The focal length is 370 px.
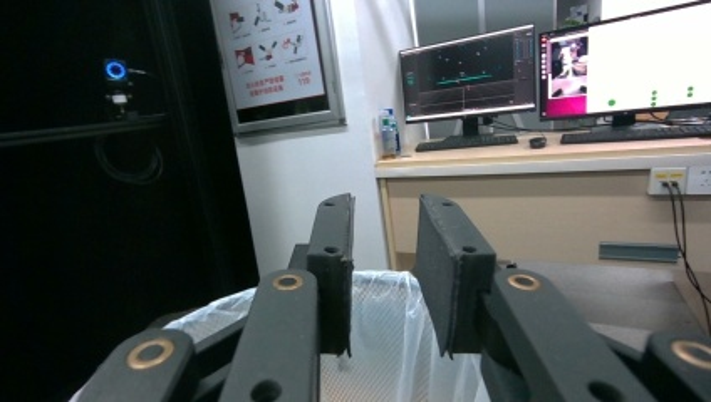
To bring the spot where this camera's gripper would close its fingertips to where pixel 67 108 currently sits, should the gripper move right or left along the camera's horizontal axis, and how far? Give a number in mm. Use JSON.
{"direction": "left", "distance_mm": 1029}

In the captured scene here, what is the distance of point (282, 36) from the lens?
1.583 metres

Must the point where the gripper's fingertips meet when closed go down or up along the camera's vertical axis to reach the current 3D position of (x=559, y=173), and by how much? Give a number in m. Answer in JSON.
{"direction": "up", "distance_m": 0.102}

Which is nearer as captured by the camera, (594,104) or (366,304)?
(366,304)

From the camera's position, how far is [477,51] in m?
1.614

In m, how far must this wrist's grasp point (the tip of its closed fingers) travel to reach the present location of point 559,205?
1.371

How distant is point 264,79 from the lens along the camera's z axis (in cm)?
169.3

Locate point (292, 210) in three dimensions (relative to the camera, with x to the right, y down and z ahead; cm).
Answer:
(-31.0, 4.7, 182.4)

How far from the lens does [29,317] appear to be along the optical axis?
1.225 meters

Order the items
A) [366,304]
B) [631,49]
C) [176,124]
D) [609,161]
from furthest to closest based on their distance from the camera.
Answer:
[176,124] → [631,49] → [609,161] → [366,304]

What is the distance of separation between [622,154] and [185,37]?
1.726m

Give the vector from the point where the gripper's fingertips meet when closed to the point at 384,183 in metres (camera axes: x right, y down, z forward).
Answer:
(0.122, -0.082, 1.468)

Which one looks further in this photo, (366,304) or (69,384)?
(69,384)

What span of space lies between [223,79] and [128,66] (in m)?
0.374

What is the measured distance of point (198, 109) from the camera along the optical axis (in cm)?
162.7

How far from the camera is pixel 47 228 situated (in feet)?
4.149

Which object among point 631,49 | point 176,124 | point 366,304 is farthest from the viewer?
point 176,124

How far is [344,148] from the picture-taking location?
5.268 ft

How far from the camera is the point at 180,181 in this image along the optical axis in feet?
5.531

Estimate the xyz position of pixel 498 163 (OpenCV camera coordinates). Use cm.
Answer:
(52.3, -13.6, 132.0)

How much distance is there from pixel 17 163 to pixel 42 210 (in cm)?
17.1

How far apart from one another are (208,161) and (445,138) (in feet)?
3.892

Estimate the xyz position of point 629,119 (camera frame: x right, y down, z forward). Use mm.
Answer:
(1097, -324, 1441)

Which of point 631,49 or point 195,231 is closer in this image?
point 631,49

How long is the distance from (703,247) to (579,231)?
0.331m

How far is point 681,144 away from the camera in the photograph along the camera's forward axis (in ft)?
3.782

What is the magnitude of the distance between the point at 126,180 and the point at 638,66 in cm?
202.2
